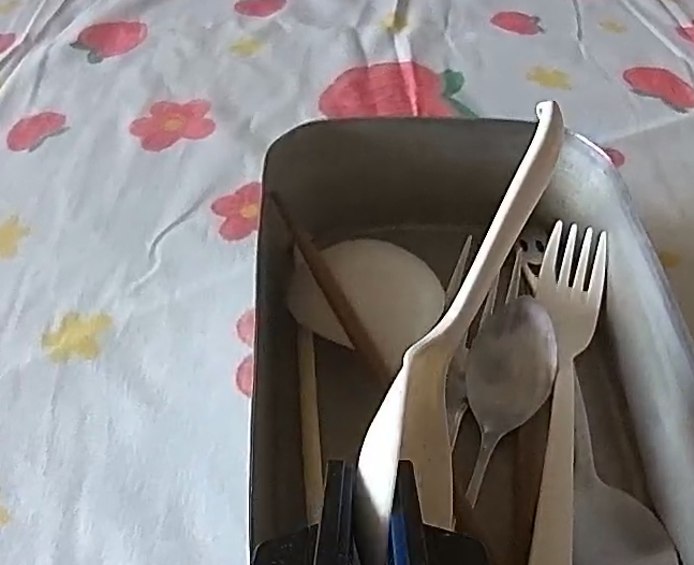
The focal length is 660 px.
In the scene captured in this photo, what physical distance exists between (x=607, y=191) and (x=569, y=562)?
0.124m

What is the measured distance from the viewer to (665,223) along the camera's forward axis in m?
0.274

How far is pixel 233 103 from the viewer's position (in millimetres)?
327

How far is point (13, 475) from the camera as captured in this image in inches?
7.50

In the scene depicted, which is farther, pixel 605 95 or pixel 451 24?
pixel 451 24

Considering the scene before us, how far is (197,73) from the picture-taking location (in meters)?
0.347

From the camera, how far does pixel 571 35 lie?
39.0 cm

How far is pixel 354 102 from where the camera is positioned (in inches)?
12.89

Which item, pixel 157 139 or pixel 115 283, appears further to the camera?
pixel 157 139

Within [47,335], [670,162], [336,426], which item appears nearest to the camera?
[336,426]

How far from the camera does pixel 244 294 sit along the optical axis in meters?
0.242

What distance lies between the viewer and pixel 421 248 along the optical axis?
0.808ft

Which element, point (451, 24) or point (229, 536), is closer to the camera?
point (229, 536)

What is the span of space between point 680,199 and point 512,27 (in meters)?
0.172

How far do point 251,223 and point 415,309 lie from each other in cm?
8.7

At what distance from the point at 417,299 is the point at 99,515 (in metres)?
0.124

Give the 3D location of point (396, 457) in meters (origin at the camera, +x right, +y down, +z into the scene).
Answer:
(0.009, 0.030, 0.113)

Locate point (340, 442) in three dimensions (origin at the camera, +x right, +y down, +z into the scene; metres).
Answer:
(-0.002, 0.049, 0.200)

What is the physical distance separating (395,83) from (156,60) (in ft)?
0.457

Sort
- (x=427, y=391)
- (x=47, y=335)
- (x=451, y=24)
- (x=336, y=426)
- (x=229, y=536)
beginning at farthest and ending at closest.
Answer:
(x=451, y=24) → (x=47, y=335) → (x=336, y=426) → (x=229, y=536) → (x=427, y=391)

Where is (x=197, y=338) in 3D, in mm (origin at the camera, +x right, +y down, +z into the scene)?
(-53, 20, 229)

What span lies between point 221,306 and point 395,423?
13.2 cm

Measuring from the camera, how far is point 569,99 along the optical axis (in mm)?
338
